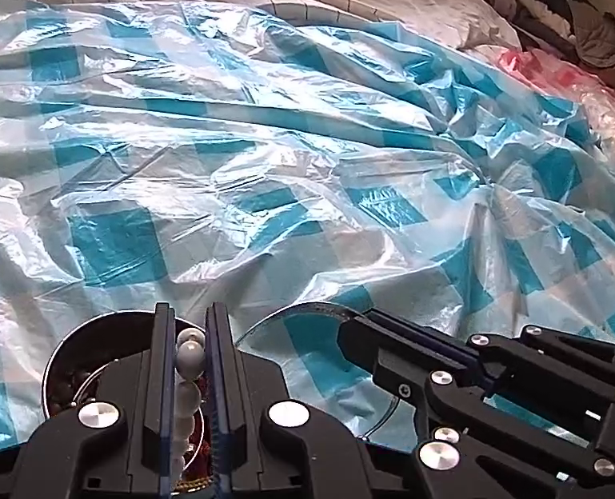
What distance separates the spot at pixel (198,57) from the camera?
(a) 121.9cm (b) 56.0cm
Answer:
b
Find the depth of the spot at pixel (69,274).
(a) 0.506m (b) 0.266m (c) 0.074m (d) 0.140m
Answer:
b
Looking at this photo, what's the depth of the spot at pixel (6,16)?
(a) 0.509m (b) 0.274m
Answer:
a
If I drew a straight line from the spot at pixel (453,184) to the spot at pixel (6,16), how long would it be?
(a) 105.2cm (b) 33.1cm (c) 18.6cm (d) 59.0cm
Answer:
d
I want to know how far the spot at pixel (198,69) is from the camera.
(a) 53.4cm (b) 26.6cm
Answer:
a
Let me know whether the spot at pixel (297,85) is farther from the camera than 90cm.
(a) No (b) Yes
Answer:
a
